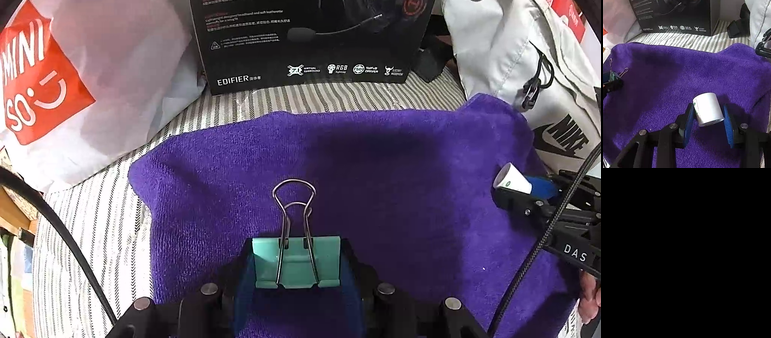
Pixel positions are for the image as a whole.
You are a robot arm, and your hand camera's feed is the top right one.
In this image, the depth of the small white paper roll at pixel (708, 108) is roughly ten centimetres.
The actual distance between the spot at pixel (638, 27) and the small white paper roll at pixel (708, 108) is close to thirty-one centimetres.
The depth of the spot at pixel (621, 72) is twenty centimetres.
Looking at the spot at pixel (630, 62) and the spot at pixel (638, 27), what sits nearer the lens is the spot at pixel (630, 62).
